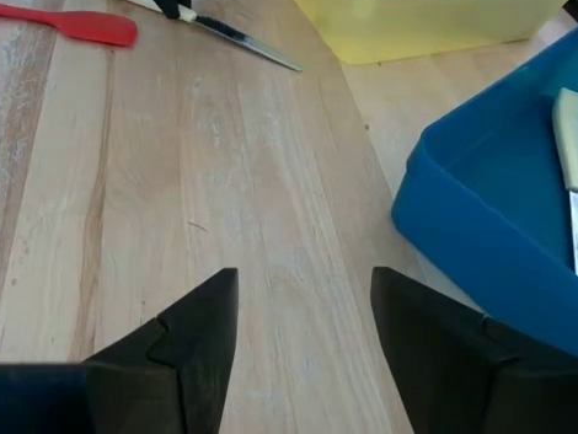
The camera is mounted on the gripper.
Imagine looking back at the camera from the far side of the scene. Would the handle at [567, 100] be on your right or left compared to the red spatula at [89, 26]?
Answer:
Left.
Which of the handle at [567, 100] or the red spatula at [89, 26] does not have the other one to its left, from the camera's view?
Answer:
The red spatula.
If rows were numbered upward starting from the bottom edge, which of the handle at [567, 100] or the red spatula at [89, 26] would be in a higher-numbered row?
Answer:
The red spatula.
